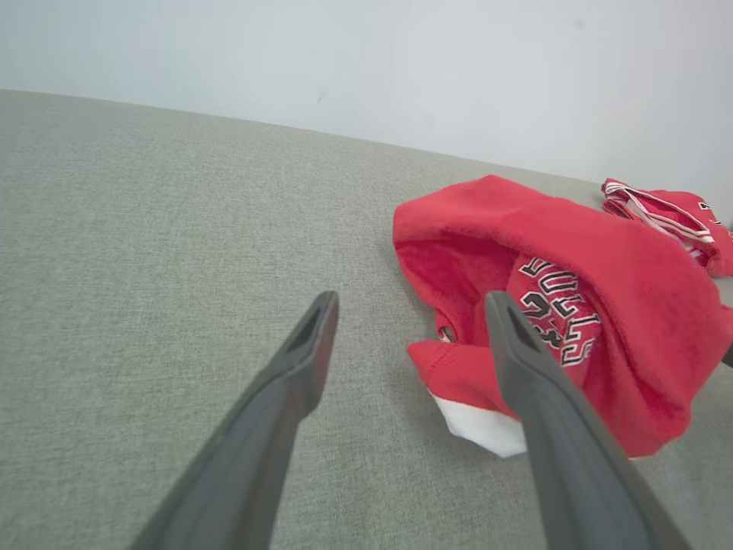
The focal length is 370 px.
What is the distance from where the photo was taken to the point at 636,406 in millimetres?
153

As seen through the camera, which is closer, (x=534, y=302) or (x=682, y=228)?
(x=534, y=302)

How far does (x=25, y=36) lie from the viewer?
43.9cm

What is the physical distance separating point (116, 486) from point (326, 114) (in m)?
0.529

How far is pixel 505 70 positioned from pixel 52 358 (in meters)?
0.649

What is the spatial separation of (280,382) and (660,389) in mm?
172

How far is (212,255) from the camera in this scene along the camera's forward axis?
236mm

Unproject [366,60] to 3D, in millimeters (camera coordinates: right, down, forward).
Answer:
(1, -303, 526)

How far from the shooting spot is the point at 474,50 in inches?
21.29

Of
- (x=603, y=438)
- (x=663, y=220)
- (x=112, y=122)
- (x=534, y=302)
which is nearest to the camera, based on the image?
(x=603, y=438)

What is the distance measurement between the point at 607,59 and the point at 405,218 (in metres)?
0.610

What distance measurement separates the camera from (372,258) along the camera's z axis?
0.265 metres

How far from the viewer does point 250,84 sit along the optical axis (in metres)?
0.521

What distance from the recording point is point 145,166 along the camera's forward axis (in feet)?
0.956

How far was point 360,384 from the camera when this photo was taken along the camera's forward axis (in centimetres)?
19.6

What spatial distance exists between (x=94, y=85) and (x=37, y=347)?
452mm

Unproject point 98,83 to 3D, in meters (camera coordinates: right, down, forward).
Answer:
(-0.331, -0.237, 0.485)

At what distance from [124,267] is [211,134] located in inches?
7.57

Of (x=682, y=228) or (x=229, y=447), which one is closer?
(x=229, y=447)

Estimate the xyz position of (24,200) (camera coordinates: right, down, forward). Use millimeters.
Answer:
(-209, -46, 240)

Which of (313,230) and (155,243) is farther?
(313,230)

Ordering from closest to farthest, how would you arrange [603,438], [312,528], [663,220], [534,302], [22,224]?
1. [603,438]
2. [312,528]
3. [534,302]
4. [22,224]
5. [663,220]

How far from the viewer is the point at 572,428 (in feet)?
0.196
